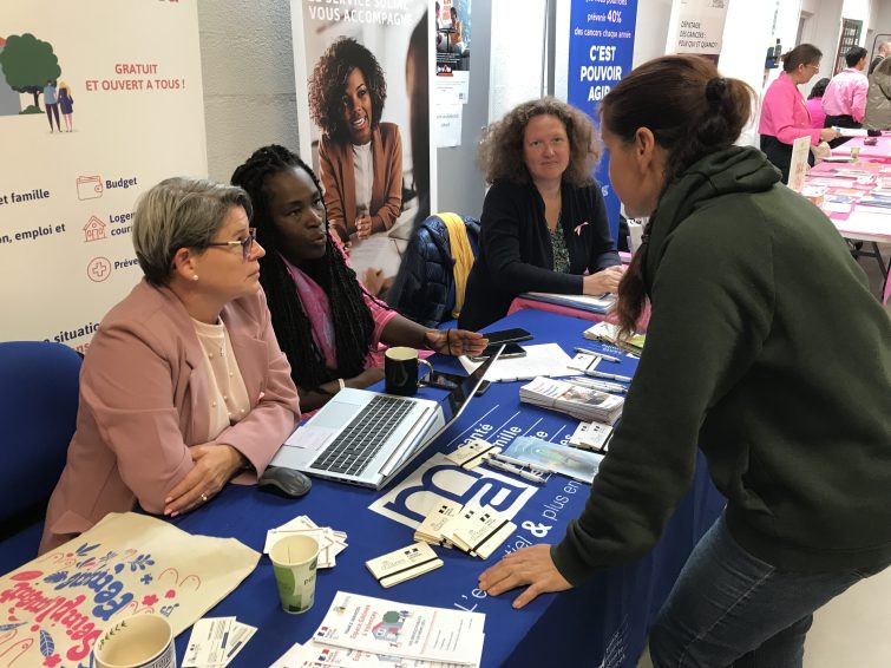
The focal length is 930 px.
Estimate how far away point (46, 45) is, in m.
1.65
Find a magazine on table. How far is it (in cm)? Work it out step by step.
Location: (572, 399)
Edges: (519, 388), (621, 411)
Apparent span = sqrt((621 - 519)**2 + (411 - 388)**2) = 105 px
Physical span ~ 17.8 cm
Distance from the camera = focal length * physical span / apparent span = 930 * 17.8 / 105 = 157.7 cm
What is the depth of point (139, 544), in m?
1.23
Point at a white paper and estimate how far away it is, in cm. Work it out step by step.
Location: (528, 365)
Edges: (465, 369), (571, 360)
Apparent span = sqrt((571 - 465)**2 + (369 - 360)**2) = 106 px
Physical span ~ 20.4 cm
Distance from the camera = focal length * physical span / apparent span = 930 * 20.4 / 106 = 179.0 cm
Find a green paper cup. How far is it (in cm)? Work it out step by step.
Location: (295, 571)
Edges: (294, 536), (296, 614)
Apparent span = sqrt((296 - 294)**2 + (614 - 536)**2) = 78 px
Physical span ~ 9.4 cm
Distance from the camera = focal length * physical span / apparent span = 930 * 9.4 / 78 = 112.1 cm
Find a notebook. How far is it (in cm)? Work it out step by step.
Location: (372, 432)
Edges: (273, 465), (499, 354)
Apparent span = sqrt((499 - 273)**2 + (465 - 354)**2) = 252 px
Physical span ~ 39.9 cm
Distance from the camera = focal length * physical span / apparent span = 930 * 39.9 / 252 = 147.2 cm
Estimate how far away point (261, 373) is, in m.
1.55
